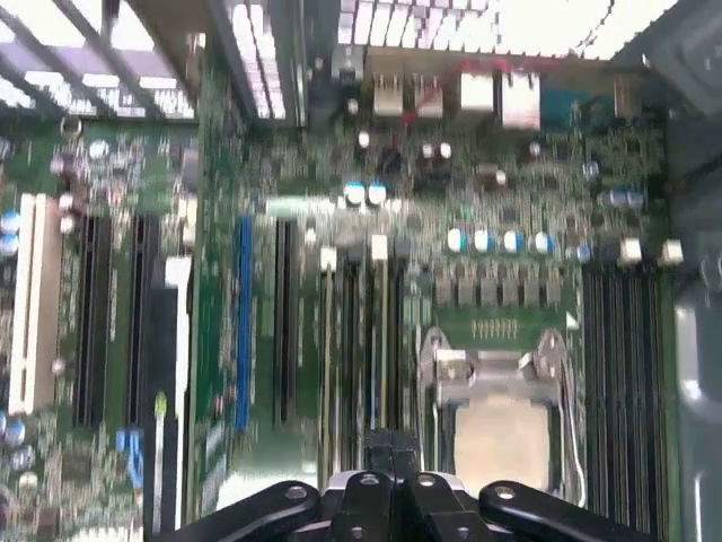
* **shallower of the spot at pixel (600, 24) and the spot at pixel (114, 173):** The spot at pixel (600, 24).
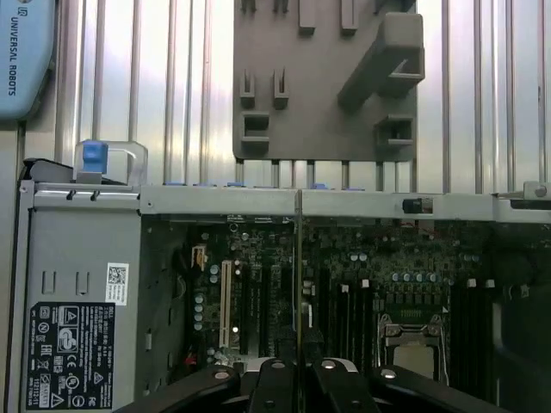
* **shallower of the spot at pixel (342, 100) and the spot at pixel (397, 42):** The spot at pixel (397, 42).
